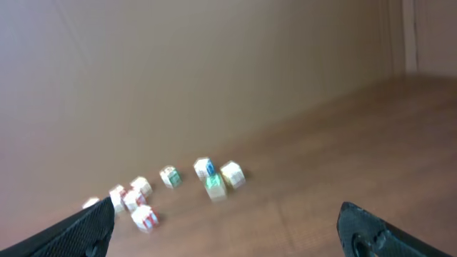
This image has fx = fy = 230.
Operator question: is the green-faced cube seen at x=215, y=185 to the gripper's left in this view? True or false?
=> True.
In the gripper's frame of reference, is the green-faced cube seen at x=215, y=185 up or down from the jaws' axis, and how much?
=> 0.204 m down.
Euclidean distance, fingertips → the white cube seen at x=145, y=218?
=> 0.383 m.
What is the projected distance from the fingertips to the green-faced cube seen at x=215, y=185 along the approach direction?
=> 0.273 m.
